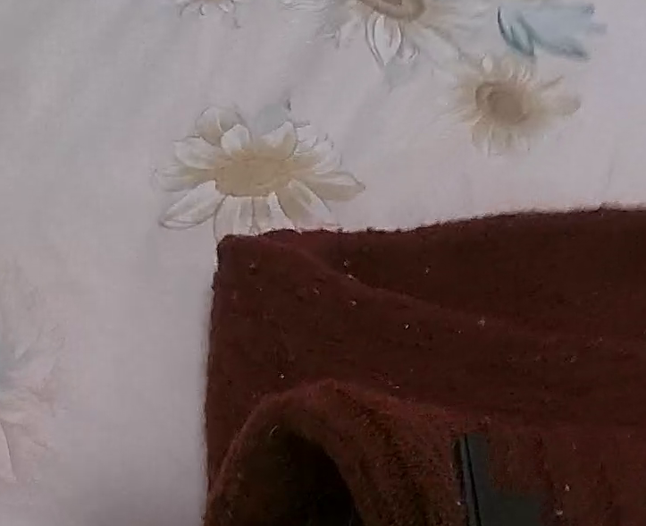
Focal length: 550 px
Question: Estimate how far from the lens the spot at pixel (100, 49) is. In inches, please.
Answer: 12.3 in.

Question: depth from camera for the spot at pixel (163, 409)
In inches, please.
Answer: 7.6 in.

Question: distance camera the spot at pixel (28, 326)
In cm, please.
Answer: 21.6 cm.

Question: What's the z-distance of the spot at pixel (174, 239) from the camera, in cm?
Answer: 22.8 cm.

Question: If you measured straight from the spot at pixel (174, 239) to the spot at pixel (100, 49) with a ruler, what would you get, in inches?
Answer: 6.8 in.

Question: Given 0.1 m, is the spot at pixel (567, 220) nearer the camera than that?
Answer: No.

